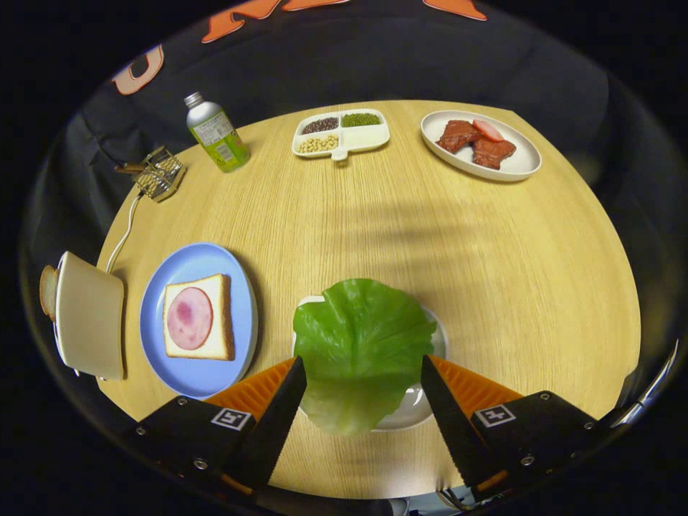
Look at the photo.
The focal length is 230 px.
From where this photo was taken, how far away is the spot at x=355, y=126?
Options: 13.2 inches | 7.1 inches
13.2 inches

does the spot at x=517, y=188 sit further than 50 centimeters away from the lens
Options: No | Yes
No

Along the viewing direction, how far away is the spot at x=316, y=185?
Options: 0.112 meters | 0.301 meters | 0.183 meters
0.301 meters

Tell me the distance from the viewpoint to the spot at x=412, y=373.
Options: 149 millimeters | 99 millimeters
149 millimeters

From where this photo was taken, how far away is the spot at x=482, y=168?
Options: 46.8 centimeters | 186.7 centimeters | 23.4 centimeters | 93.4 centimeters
23.4 centimeters

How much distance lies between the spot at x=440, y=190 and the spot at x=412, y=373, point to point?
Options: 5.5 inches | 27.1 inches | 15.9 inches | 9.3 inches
9.3 inches

